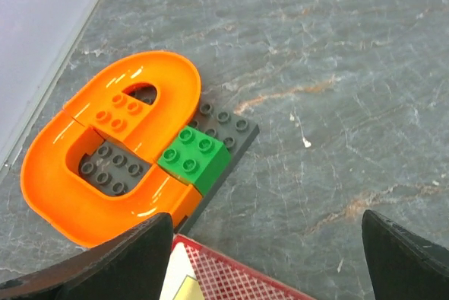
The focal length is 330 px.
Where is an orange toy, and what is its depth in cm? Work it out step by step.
Location: (103, 115)
Edge pixels: (21, 174), (176, 134)
Size in pixels = √((176 - 21)² + (174 - 134)²) = 160 px
Actual size ≈ 10.7 cm
Depth = focal length × actual size / size in pixels = 330 × 10.7 / 160 = 22.1 cm
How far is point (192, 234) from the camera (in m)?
0.208
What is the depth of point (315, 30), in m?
0.275
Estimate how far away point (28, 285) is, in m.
0.073
